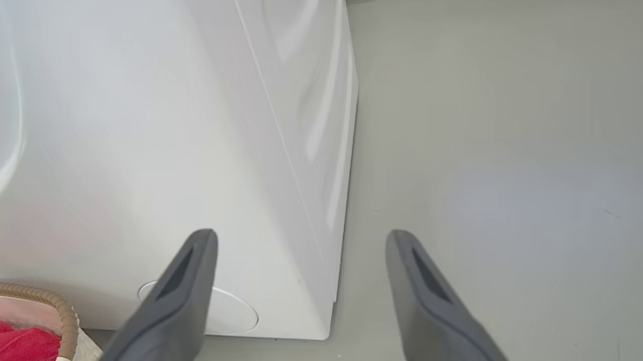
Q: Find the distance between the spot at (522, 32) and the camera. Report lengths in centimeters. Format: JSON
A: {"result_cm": 68.4}
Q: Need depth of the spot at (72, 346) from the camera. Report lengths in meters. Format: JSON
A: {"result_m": 0.309}
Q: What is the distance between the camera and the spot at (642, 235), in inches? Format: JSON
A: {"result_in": 16.5}
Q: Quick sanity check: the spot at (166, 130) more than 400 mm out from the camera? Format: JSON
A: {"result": false}
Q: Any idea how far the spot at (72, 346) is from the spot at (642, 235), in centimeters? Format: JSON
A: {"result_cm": 51.0}
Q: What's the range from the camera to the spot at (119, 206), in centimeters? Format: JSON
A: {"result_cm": 26.7}
